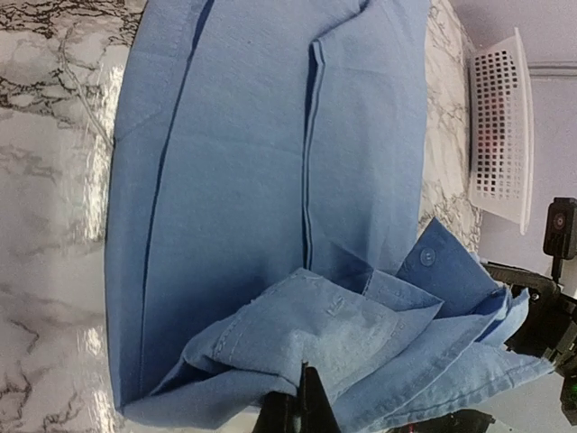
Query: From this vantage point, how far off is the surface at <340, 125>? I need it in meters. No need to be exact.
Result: about 0.20 m
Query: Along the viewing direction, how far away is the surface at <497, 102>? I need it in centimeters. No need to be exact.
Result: about 39 cm
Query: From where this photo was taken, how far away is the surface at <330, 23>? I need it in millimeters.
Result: about 180 mm
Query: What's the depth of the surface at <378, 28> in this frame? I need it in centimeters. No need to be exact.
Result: about 21 cm
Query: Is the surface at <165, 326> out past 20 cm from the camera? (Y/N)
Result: N
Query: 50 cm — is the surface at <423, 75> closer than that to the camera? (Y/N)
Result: Y
